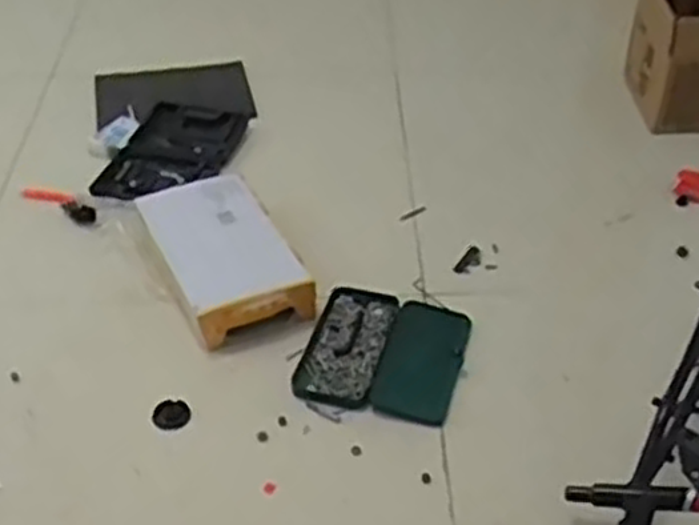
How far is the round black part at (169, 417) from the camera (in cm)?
136.8
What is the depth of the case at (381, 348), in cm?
146.8
